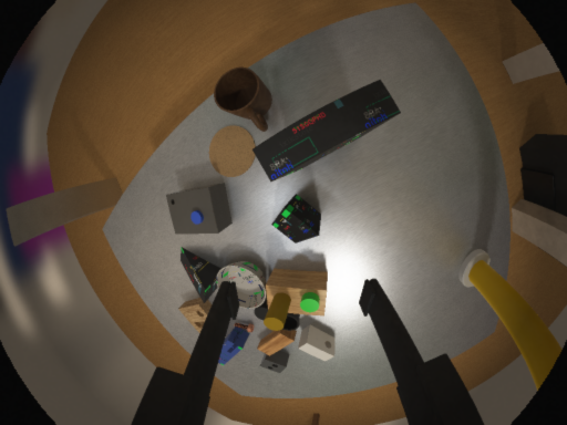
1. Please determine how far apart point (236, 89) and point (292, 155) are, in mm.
236 millimeters.
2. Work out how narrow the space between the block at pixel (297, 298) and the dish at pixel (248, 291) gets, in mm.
8 millimeters.
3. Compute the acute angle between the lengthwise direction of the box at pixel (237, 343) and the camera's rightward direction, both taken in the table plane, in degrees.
60°.
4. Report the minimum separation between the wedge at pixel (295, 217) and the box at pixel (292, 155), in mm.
42 millimeters.
